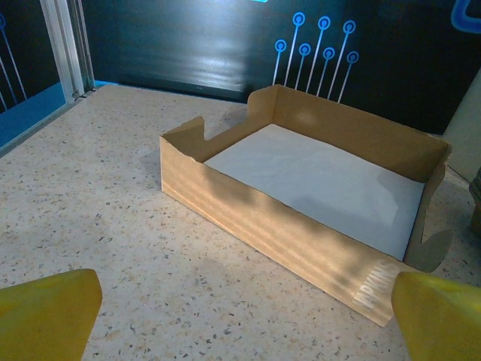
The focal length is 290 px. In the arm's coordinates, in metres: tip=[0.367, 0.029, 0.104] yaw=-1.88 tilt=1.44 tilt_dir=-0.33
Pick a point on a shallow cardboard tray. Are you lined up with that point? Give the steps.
Shallow cardboard tray: pixel (301, 226)
Spot straight below the gripper: below the image
Gap right in the image ~ 0.042 m
Gap up in the image ~ 0.079 m
Image right, in the arm's axes = (cos(yaw), sin(yaw)) = (cos(-1.88), sin(-1.88)) = (-0.304, -0.953)
Image up, in the arm's axes = (-sin(yaw), cos(yaw)) = (0.953, -0.304)
Move = gap right * image right + gap up * image up = 0.042 * (-0.304, -0.953) + 0.079 * (0.953, -0.304) = (0.063, -0.064) m
Target = tip + move = (0.367, 0.029) + (0.063, -0.064) = (0.430, -0.035) m
Length of the move = sqrt(0.063**2 + (-0.064)**2) = 0.090 m
Lined up (within 0.02 m)? 0.090 >= 0.02, so no
